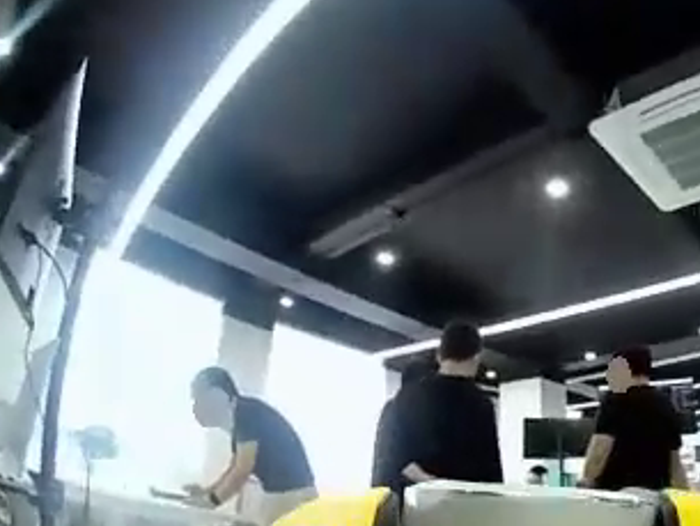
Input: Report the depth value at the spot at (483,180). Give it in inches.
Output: 117.1 inches
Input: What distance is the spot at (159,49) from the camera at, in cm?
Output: 244.2 centimetres
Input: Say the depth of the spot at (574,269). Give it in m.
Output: 3.671 metres
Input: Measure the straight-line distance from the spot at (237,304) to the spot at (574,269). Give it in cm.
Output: 325.3 centimetres
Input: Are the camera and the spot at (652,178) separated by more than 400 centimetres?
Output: No
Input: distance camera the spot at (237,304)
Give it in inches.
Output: 191.7 inches
